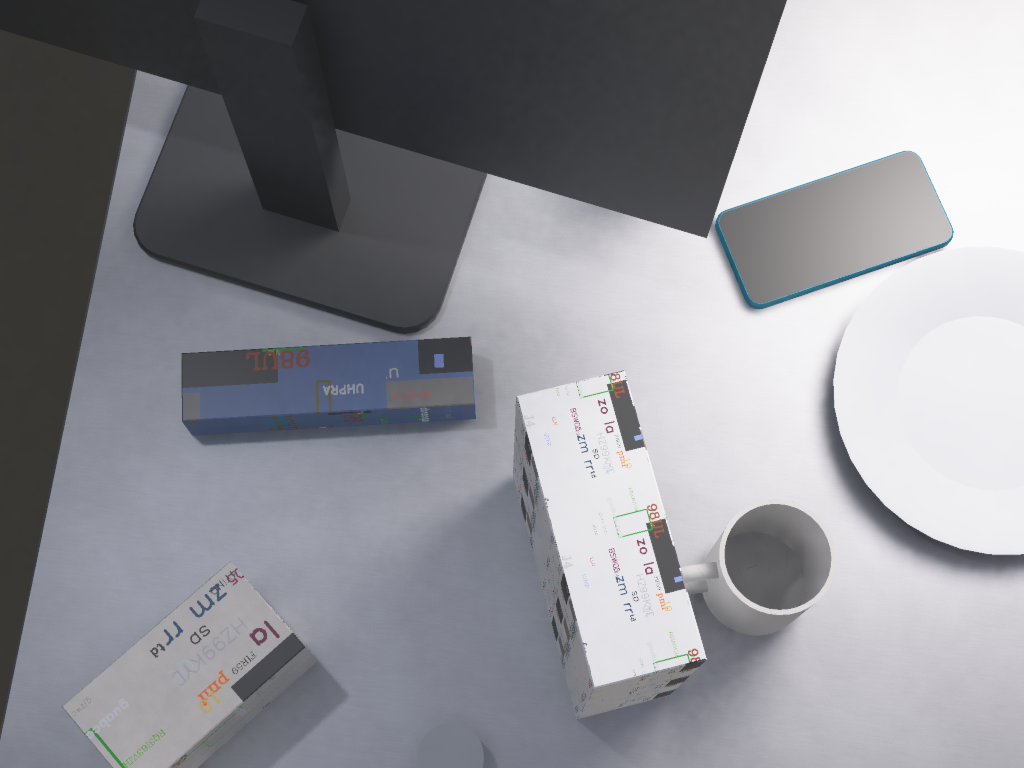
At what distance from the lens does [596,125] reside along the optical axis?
36.03 inches

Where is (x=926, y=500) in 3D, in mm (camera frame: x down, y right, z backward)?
(76, 270, -1085)

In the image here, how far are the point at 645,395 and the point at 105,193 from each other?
3.383 ft

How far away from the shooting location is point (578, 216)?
3.774 feet

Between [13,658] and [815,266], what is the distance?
107.8cm

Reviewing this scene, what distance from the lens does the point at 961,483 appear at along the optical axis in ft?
3.60

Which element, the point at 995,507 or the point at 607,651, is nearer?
the point at 607,651

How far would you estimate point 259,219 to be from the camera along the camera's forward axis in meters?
1.14

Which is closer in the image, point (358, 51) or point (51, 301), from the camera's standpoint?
point (358, 51)

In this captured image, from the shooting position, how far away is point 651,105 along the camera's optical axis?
0.87m

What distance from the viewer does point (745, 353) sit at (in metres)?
1.12

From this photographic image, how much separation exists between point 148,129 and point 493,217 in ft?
0.82

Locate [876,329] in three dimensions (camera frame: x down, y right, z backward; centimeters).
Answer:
(-3.7, 24.4, -111.5)

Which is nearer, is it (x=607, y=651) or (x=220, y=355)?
(x=607, y=651)

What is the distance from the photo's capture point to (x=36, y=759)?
1047 millimetres

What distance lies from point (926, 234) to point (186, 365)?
507mm

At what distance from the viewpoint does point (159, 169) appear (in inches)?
45.14
